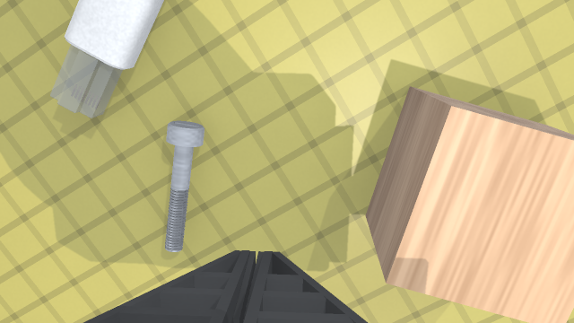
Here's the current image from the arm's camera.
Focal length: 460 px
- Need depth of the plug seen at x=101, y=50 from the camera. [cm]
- 11.0 cm
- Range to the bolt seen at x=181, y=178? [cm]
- 12.2 cm
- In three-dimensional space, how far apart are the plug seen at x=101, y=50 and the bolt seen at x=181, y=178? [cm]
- 3.7 cm
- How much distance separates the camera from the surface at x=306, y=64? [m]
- 0.120 m
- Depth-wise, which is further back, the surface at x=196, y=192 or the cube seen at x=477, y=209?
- the surface at x=196, y=192
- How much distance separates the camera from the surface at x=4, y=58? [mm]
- 124 mm
